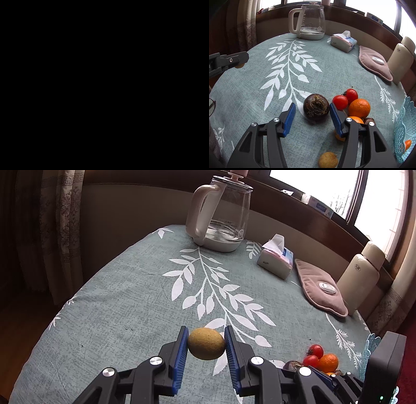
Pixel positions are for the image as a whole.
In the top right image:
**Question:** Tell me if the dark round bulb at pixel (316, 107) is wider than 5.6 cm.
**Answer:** nope

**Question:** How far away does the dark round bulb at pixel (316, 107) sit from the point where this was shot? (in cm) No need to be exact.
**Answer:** The dark round bulb at pixel (316, 107) appears at a camera distance of 10 cm.

